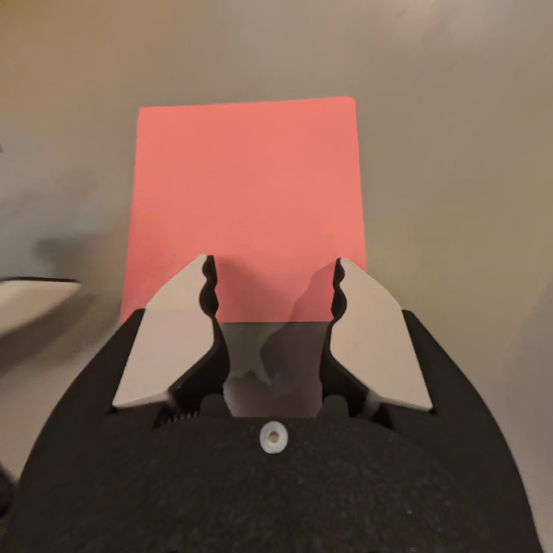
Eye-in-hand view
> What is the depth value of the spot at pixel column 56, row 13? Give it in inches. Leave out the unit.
7.2
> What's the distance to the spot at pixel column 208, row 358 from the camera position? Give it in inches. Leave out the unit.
2.7
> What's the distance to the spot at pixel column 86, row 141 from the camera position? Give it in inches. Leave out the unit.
6.5
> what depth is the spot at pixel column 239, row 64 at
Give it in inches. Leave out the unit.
6.7
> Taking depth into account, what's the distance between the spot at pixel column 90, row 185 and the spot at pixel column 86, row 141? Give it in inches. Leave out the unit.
1.4
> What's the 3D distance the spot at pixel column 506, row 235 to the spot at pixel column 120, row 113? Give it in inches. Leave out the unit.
10.7
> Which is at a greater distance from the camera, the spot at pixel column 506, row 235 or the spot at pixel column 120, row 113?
spot at pixel column 120, row 113
